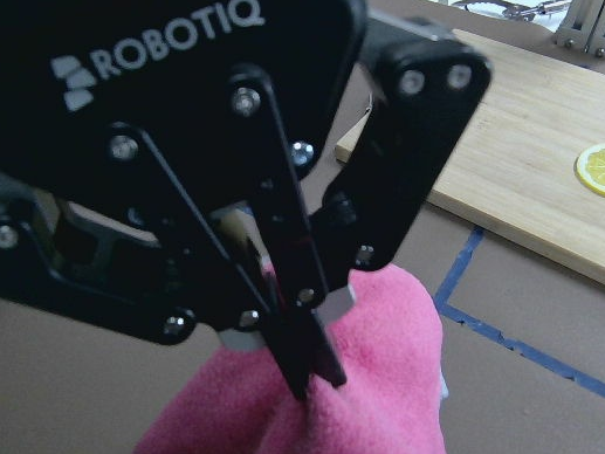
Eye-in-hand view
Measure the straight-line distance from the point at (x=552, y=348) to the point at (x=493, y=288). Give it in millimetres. Somewhere around 56 mm.
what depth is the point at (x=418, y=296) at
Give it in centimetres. Estimated at 20.5 cm.
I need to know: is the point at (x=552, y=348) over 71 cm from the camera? no
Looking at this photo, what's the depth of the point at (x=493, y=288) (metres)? Close to 0.398 m.
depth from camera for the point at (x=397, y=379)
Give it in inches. That's 7.3 in.
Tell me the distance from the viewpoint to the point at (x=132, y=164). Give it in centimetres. About 10.5 cm.
